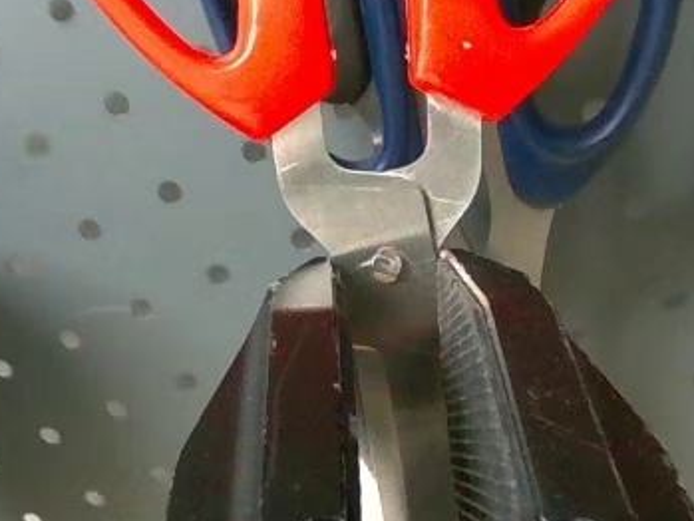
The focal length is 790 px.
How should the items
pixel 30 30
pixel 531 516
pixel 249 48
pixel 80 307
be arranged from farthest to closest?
pixel 80 307 > pixel 30 30 > pixel 249 48 > pixel 531 516

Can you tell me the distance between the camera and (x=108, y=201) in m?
0.19

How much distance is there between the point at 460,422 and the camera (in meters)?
0.09

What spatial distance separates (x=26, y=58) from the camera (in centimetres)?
17.6

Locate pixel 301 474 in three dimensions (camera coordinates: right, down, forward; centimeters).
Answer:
(-0.4, 1.7, 6.4)

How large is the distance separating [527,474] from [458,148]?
1.67 inches

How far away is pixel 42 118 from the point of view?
18.2 centimetres

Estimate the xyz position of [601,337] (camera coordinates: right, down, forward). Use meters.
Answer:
(0.062, 0.019, 0.195)

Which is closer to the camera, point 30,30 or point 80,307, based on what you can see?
point 30,30

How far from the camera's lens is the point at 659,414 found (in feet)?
0.67

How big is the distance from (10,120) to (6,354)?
7.0cm

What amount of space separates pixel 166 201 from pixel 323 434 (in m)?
0.13

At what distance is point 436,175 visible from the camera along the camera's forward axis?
95 mm

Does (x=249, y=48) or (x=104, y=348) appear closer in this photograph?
(x=249, y=48)

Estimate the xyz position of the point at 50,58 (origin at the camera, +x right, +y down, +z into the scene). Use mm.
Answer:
(-69, -47, 175)

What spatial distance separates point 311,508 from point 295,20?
54mm

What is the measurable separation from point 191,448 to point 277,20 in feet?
0.16

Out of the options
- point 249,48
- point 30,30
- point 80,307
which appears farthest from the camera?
point 80,307

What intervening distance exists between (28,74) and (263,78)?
0.11m

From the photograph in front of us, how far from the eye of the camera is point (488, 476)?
0.07m

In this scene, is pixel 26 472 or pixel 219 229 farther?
pixel 26 472

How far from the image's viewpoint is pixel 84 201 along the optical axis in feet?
0.63

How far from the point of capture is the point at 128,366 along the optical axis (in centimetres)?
21.3
